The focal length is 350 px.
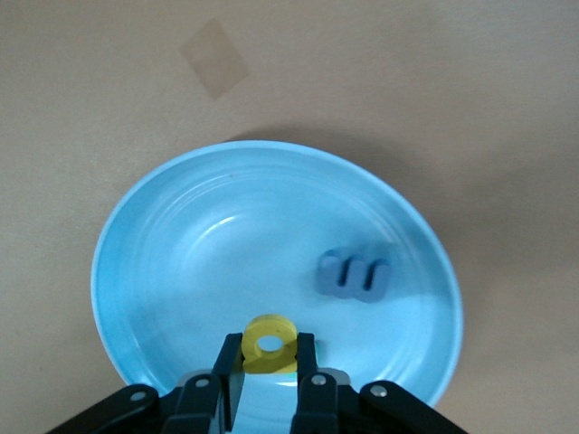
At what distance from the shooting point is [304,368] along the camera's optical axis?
129 millimetres

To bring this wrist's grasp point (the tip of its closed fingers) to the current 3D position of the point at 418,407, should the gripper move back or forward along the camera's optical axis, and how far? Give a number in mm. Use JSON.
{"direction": "back", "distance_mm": 63}

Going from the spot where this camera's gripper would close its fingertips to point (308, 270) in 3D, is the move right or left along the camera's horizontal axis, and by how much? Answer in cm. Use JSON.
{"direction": "right", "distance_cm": 1.9}

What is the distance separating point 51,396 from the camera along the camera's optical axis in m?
0.259

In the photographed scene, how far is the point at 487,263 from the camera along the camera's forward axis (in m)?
0.182

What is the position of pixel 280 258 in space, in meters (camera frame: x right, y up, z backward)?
(-0.006, -0.020, -0.191)

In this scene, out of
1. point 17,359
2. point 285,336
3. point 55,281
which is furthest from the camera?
point 17,359

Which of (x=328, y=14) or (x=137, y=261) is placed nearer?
(x=328, y=14)

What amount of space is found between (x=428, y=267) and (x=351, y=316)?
0.052 meters

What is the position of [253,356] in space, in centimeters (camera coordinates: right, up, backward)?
(-1.6, -5.6, -14.3)

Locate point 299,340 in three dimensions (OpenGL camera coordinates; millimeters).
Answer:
(3, -52, -151)

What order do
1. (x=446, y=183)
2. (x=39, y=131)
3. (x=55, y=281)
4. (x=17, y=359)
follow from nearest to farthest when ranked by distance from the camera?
(x=446, y=183) < (x=39, y=131) < (x=55, y=281) < (x=17, y=359)

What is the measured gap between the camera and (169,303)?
0.208 metres

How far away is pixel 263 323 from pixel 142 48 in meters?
0.143

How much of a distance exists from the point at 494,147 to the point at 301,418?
14.5 cm

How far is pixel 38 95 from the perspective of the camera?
185 mm

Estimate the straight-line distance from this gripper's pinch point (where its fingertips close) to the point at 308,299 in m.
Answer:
0.042

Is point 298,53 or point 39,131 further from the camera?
point 39,131

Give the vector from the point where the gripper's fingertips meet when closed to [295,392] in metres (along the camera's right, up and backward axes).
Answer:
(0.012, -0.046, -0.055)

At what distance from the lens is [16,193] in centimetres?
20.6

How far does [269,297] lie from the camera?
0.656ft

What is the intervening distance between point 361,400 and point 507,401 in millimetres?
153

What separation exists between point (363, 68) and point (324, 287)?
0.364 feet

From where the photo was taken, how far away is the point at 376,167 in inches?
6.83

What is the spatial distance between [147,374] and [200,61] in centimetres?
18.2

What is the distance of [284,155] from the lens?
159 millimetres

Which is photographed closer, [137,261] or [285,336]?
[285,336]
